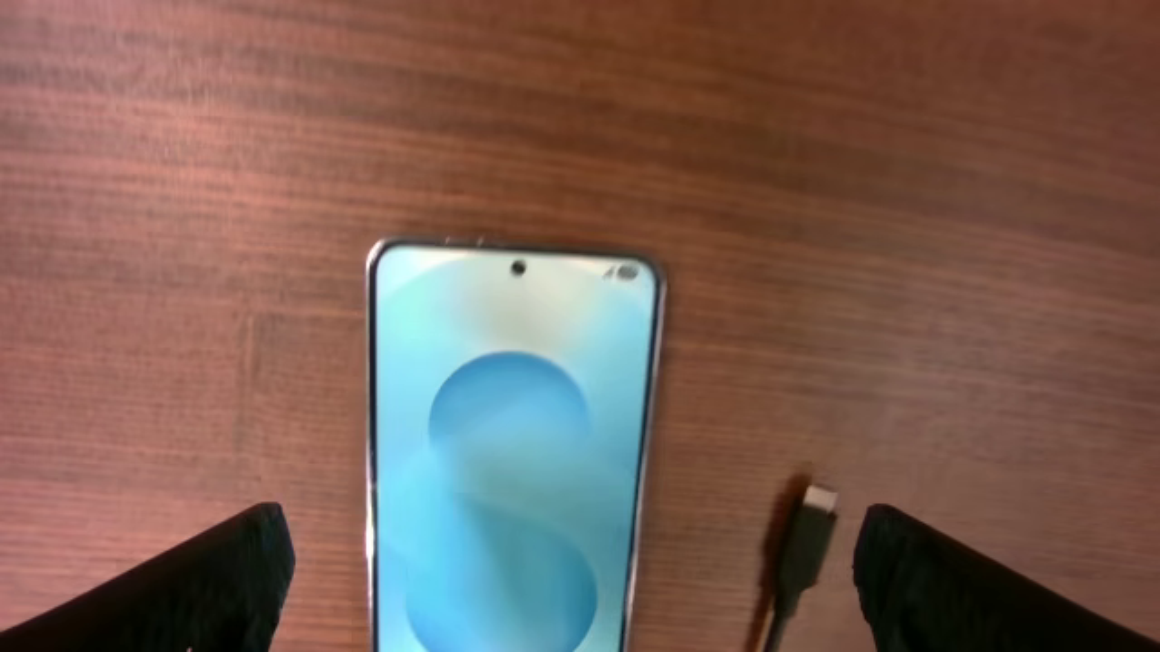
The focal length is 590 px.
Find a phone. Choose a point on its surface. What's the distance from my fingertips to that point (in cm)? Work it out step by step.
Where the fingertips would meet: at (574, 536), depth ≈ 9.5 cm
Phone: at (517, 328), depth ≈ 14.1 cm
Forward = object depth - fingertip depth = 14.1 - 9.5 = 4.6 cm
Right of the fingertips ≈ -1.4 cm
Down from the fingertips ≈ -3.4 cm
Straight-line distance = sqrt(forward^2 + right^2 + down^2) = sqrt(4.6^2 + (-1.4)^2 + (-3.4)^2) = 5.9 cm
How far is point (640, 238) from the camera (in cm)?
14.8
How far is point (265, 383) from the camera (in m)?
0.146
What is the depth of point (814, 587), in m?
0.175
